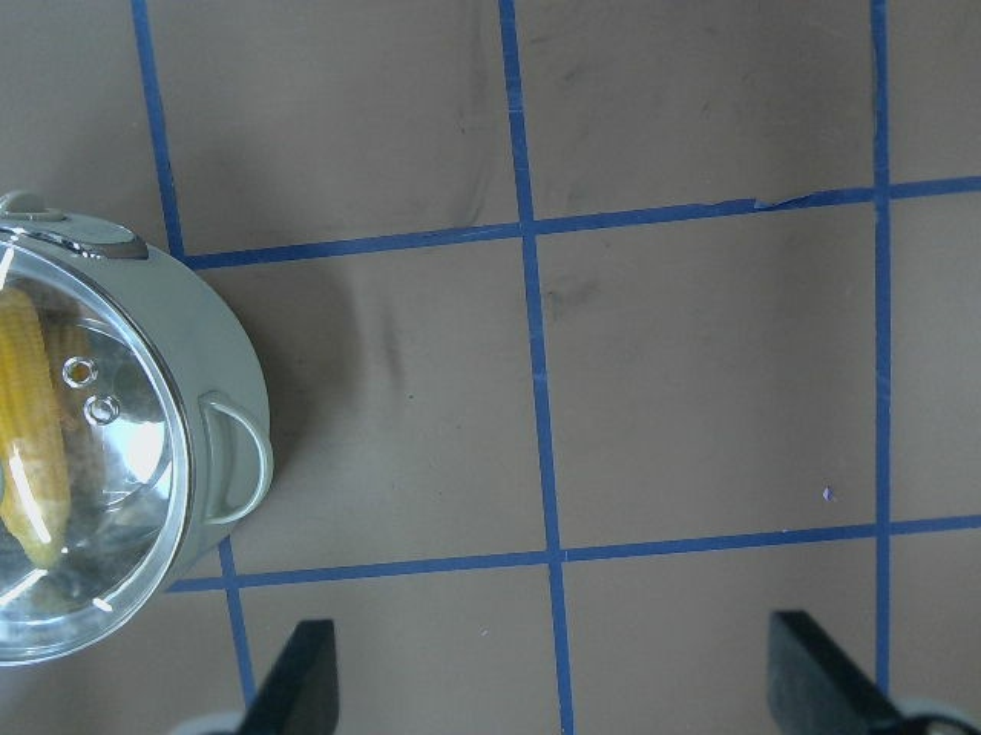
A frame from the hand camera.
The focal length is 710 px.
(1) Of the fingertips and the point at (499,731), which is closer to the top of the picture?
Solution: the fingertips
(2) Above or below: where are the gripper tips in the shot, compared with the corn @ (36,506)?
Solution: below
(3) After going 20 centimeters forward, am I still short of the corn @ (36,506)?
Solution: yes
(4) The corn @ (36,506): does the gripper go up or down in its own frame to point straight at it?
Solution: down
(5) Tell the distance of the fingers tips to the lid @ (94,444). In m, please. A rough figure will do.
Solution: 0.41
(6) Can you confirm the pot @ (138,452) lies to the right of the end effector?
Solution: no
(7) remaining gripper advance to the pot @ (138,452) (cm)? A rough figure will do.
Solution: 31
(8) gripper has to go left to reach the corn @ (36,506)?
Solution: yes
